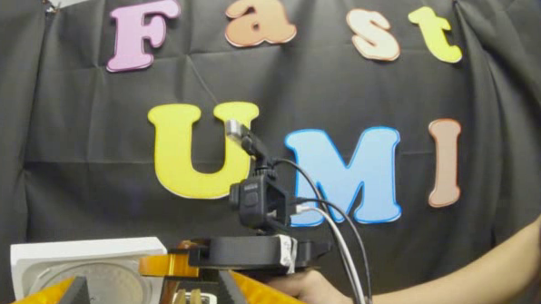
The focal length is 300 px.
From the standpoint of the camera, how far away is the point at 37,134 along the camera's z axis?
0.804 meters

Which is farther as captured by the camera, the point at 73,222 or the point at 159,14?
the point at 159,14

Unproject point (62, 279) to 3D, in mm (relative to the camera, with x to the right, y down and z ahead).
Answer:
(-268, 210, 289)

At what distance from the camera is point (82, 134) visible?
0.847 meters

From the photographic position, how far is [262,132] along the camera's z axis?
2.956ft

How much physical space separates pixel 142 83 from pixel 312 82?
0.587 metres

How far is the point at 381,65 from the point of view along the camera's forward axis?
0.951m

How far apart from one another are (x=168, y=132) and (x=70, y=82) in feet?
1.605

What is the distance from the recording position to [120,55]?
0.940 meters

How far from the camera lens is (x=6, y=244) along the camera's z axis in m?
0.624

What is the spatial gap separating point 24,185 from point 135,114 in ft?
1.728

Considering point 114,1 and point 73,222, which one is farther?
point 114,1

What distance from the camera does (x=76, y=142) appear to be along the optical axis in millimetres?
835

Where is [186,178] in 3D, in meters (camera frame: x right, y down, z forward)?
(-0.252, 0.091, 0.848)

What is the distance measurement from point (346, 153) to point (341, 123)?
0.342 feet

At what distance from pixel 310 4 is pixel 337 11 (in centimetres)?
10.7

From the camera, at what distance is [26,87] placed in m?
0.794

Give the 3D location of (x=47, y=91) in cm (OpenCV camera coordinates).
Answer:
(-83.7, -28.6, 85.5)

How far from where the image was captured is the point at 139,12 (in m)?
0.980

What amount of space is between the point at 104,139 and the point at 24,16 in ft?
2.492
